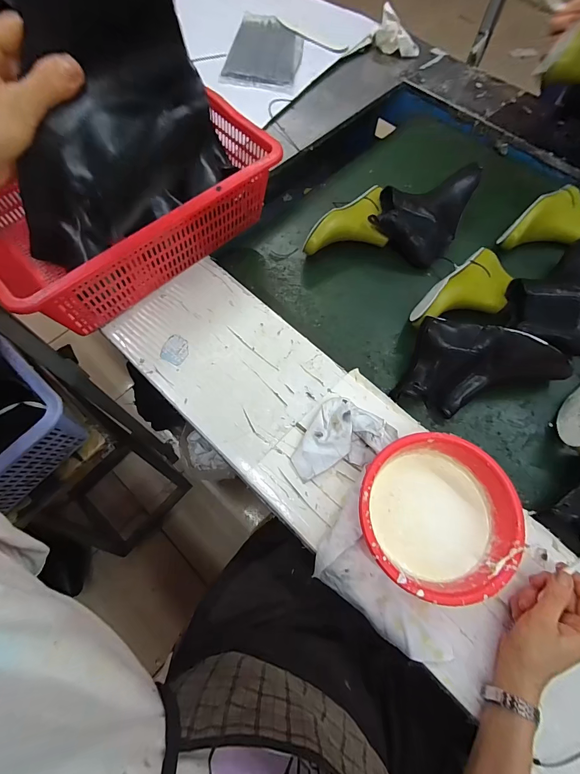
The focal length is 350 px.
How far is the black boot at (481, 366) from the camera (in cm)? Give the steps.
Opposite edges: (411, 356), (569, 376)
True size ≈ 25.2 cm
Size in the image = sqrt((569 - 411)^2 + (376 - 356)^2) = 159 px
Depth = focal length * true size / size in the image = 350 * 25.2 / 159 = 55.5 cm
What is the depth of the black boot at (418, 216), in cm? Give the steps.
Opposite edges: (472, 163), (424, 270)
True size ≈ 24.3 cm
Size in the image = sqrt((472 - 424)^2 + (270 - 163)^2) = 117 px
Depth = focal length * true size / size in the image = 350 * 24.3 / 117 = 72.7 cm
